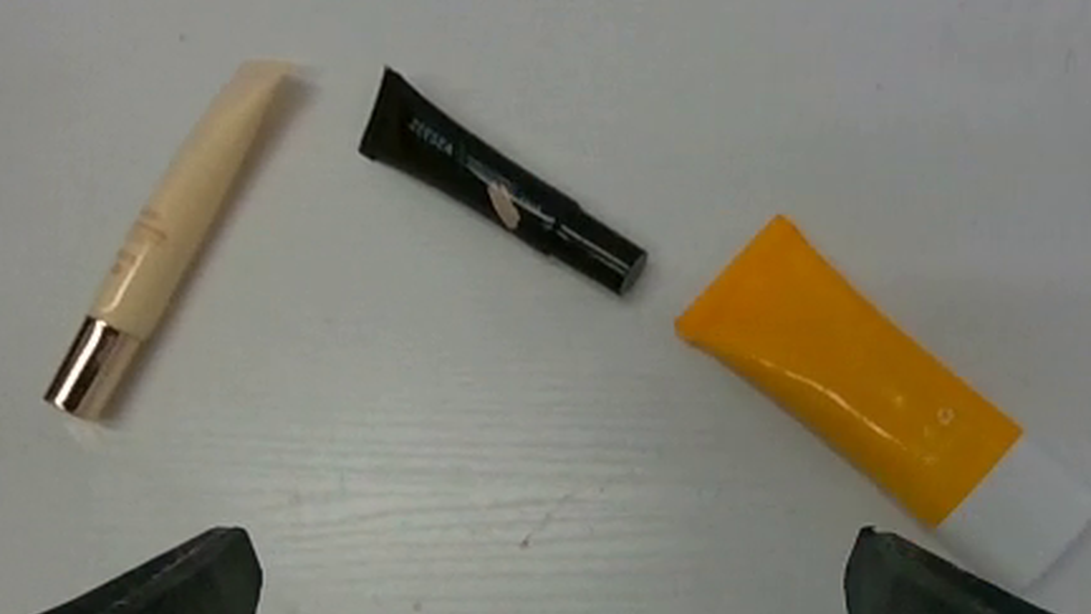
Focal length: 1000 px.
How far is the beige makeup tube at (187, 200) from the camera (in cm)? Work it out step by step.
True size ~ 12.4 cm
Edges: (68, 411), (266, 61)
Size in the image = sqrt((266 - 68)**2 + (411 - 61)**2) = 402 px
Depth = focal length * true size / size in the image = 1000 * 12.4 / 402 = 30.8 cm
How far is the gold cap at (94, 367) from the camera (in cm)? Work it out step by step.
True size ~ 2.8 cm
Edges: (71, 412), (115, 330)
Size in the image = sqrt((115 - 71)**2 + (412 - 330)**2) = 93 px
Depth = focal length * true size / size in the image = 1000 * 2.8 / 93 = 30.1 cm
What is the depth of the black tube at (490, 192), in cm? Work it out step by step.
True size ~ 9.5 cm
Edges: (373, 109), (626, 290)
Size in the image = sqrt((626 - 373)**2 + (290 - 109)**2) = 311 px
Depth = focal length * true size / size in the image = 1000 * 9.5 / 311 = 30.5 cm
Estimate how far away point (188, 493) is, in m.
0.297
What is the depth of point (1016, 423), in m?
0.253
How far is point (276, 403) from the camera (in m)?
0.299
